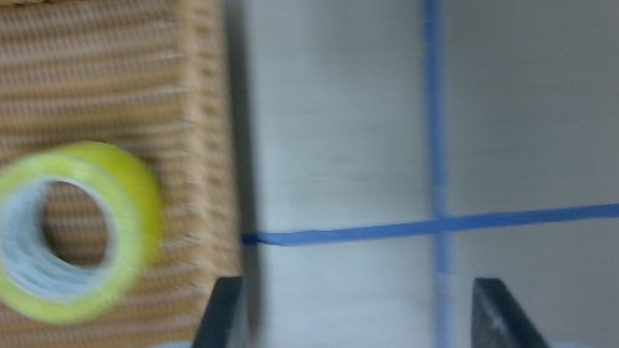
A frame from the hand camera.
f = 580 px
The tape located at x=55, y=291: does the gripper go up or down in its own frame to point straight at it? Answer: Down.
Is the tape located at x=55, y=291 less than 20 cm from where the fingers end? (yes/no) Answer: No.
